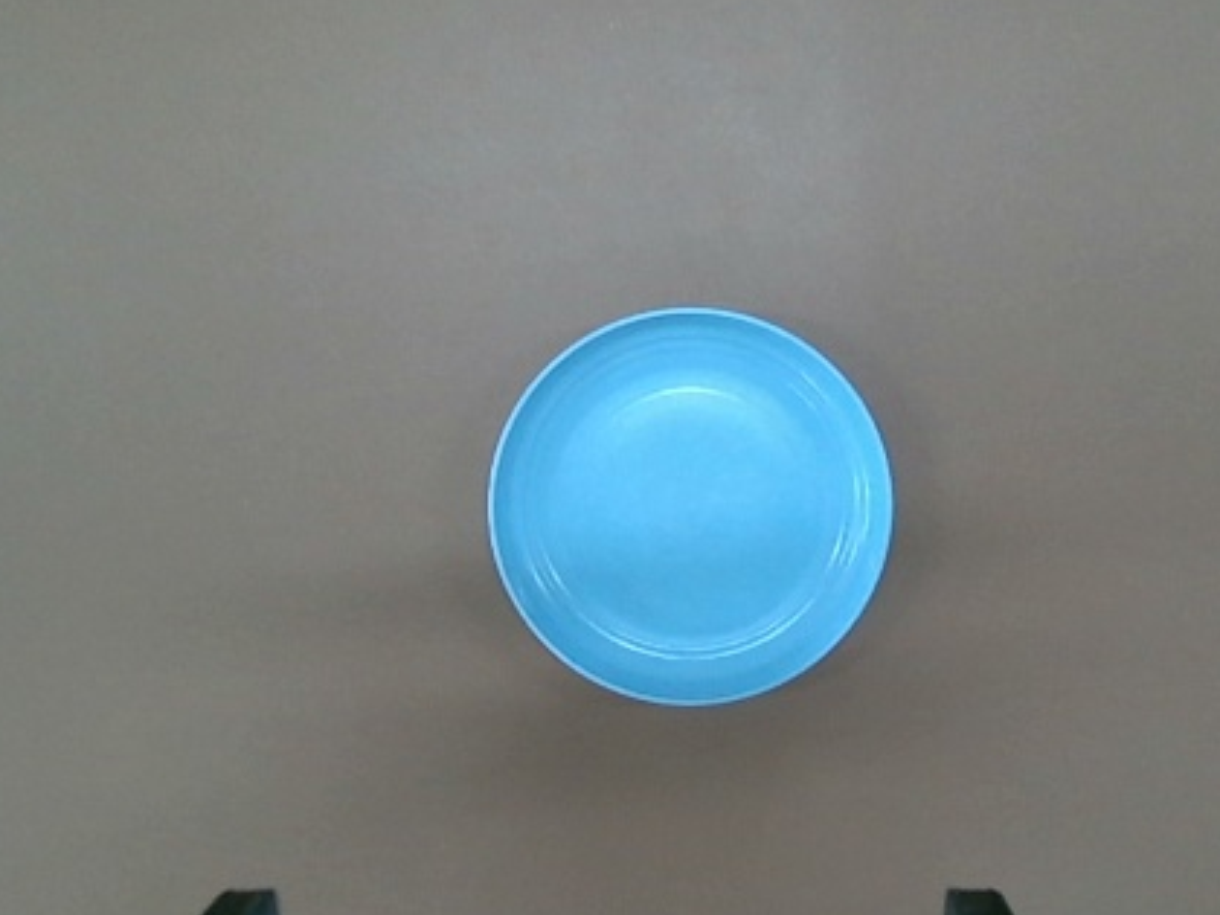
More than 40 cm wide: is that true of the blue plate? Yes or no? No
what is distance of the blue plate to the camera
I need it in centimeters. 56.8 cm
